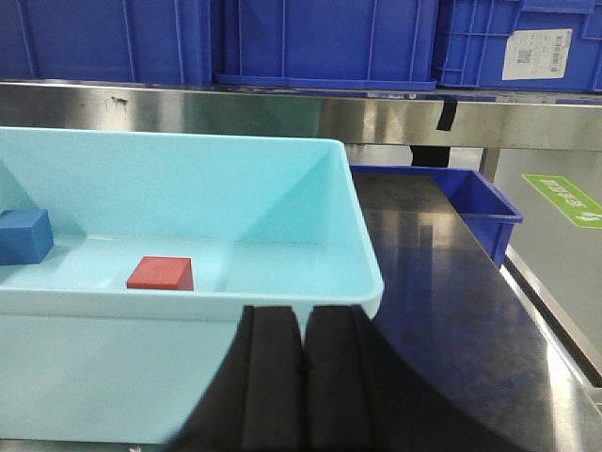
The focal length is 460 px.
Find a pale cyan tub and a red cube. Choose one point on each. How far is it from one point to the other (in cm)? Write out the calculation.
Pale cyan tub: at (94, 377), depth ≈ 21.6 cm
Red cube: at (160, 273), depth ≈ 32.1 cm
Difference in the image plane ≈ 3.3 cm
Depth difference = 32.1 − 21.6 = 10.5 cm
Straight-line distance = √(difference in the image plane² + depth difference²) = √(3.3² + 10.5²) = 11.0 cm
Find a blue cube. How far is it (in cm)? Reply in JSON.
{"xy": [24, 235], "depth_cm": 37.7}
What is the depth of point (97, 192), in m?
0.420
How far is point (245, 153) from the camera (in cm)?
40.8
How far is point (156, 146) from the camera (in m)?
0.404
